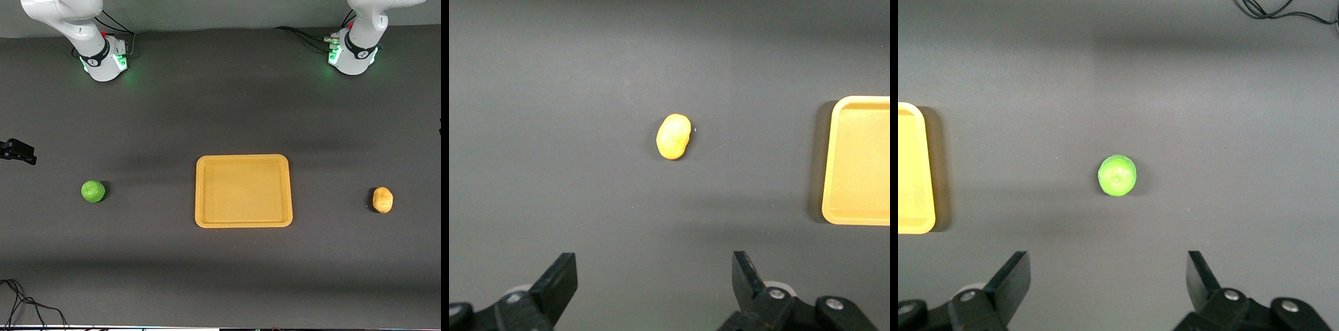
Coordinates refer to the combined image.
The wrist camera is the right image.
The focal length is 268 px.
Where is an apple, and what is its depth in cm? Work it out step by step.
Pixel: (1117, 176)
Edges: (1117, 154), (1117, 196)
Size in pixels = 196 - 154 = 42 px
Physical size: about 7.7 cm
Depth = focal length * physical size / size in pixels = 268 * 7.7 / 42 = 49.1 cm
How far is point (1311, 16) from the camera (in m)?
0.49
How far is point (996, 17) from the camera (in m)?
0.50
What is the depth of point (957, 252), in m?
0.58
